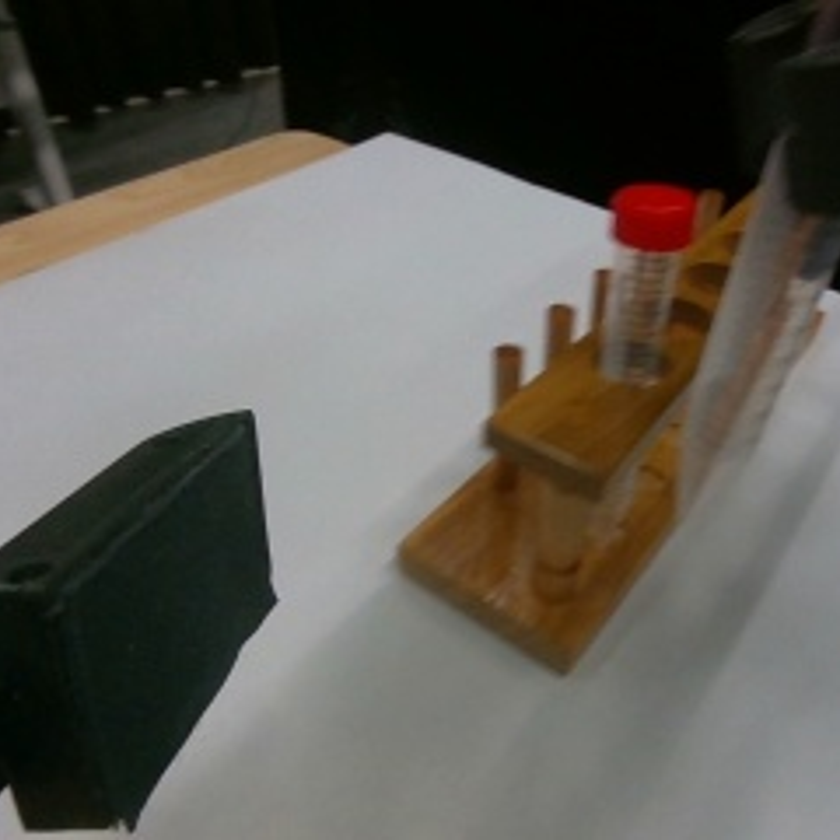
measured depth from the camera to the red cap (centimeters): 18.5
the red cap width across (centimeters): 1.9
